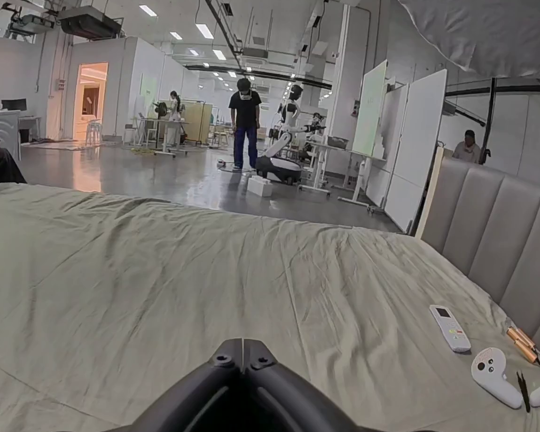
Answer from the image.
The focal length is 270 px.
The point at column 324, row 187 is how far from the camera?

Maybe 435 centimeters.

Which object has the greater depth, the point at column 113, row 113 or the point at column 83, row 343?

It would be the point at column 113, row 113.

Depth of the point at column 436, row 111 from the viewer?

The point at column 436, row 111 sits about 217 centimeters away.

Determine whether the point at column 303, row 137 or the point at column 306, row 51 is closer to the camera.

The closer one is the point at column 303, row 137.

